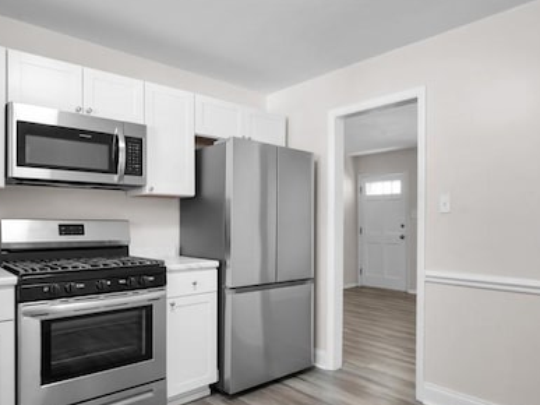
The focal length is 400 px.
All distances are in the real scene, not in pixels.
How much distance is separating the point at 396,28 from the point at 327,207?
149cm

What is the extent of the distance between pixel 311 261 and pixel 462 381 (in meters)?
1.46

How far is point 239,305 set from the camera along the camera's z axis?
2.89 metres

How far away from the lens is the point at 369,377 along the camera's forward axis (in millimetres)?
3151

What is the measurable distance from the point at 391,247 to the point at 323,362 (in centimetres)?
437

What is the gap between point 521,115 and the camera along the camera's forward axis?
240cm

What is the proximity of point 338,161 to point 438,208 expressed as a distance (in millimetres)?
1070

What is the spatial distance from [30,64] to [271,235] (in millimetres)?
1897

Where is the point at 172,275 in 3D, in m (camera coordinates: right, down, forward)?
(-0.66, 0.51, 2.72)

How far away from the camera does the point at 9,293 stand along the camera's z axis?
2.08 meters

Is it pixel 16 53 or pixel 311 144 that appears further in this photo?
pixel 311 144

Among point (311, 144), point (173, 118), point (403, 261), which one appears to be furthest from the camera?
point (403, 261)

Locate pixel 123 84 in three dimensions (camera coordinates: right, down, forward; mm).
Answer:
(-1008, -808, 2889)

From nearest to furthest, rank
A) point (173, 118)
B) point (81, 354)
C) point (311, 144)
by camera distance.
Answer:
point (81, 354) → point (173, 118) → point (311, 144)

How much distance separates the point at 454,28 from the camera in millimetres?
2759

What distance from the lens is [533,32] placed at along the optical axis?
7.83ft

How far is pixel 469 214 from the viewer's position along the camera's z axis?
8.53 feet

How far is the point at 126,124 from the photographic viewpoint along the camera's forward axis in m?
2.79

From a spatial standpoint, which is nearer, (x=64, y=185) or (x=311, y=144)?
(x=64, y=185)

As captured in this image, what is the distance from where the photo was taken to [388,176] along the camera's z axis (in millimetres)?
7548

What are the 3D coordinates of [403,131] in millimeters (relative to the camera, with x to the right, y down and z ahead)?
(2074, -1064, 6065)

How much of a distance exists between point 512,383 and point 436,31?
239 centimetres

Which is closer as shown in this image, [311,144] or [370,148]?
[311,144]
